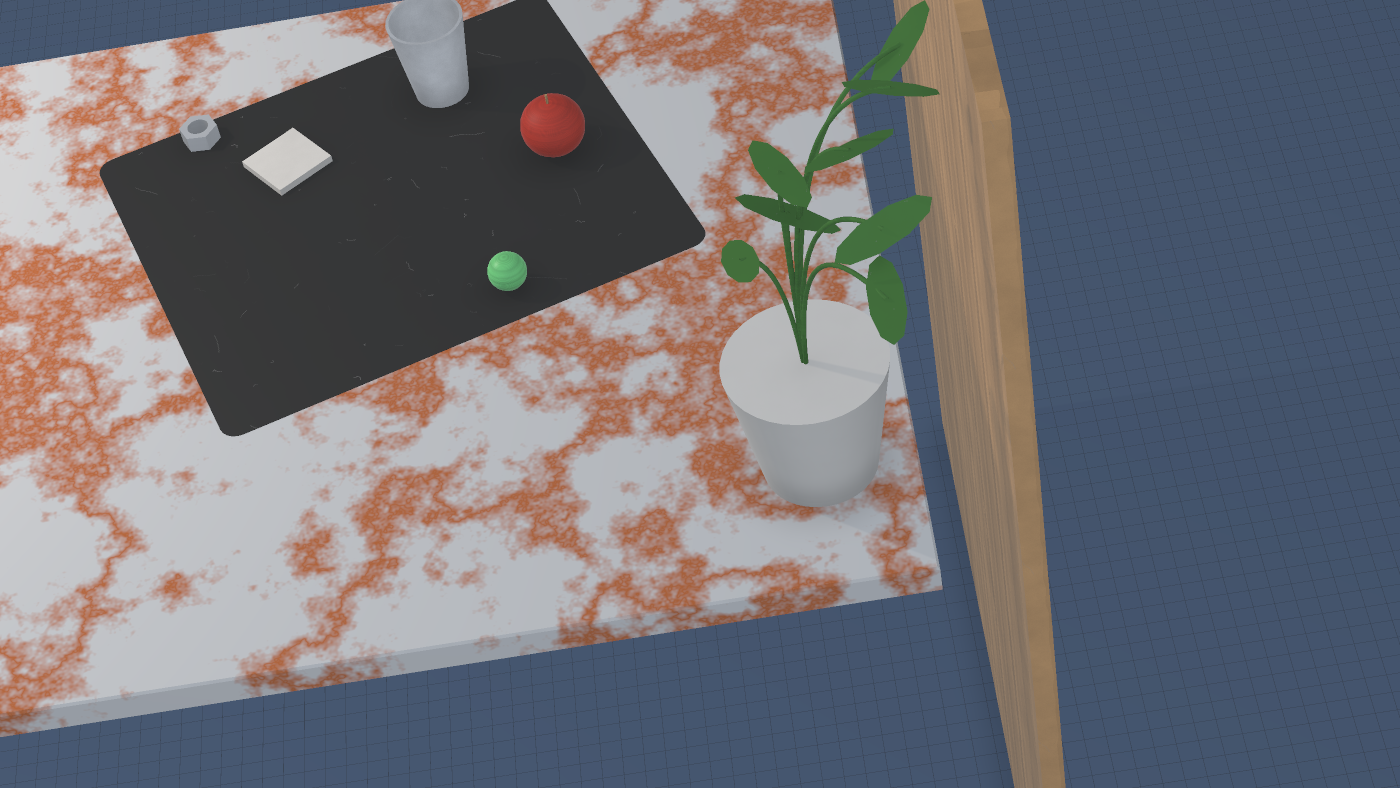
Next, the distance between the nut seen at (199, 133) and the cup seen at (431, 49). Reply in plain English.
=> As the crow flies, the nut seen at (199, 133) to the cup seen at (431, 49) is 0.25 metres.
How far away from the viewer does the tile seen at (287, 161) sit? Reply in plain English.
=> The tile seen at (287, 161) lies at roughly 2.85 metres from the camera.
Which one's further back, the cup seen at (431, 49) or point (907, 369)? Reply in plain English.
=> Of the cup seen at (431, 49) and point (907, 369), the one farther from the camera is point (907, 369).
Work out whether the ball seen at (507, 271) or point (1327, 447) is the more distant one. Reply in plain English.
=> As for the ball seen at (507, 271) and point (1327, 447), the farther away is point (1327, 447).
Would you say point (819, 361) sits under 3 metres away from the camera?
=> yes
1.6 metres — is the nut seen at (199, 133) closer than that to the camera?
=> no
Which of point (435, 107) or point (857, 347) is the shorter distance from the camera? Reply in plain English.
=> When point (435, 107) and point (857, 347) are compared by distance to the camera, the closer is point (857, 347).
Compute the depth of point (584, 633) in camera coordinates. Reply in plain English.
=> The z-distance from the camera to point (584, 633) is 2.44 metres.
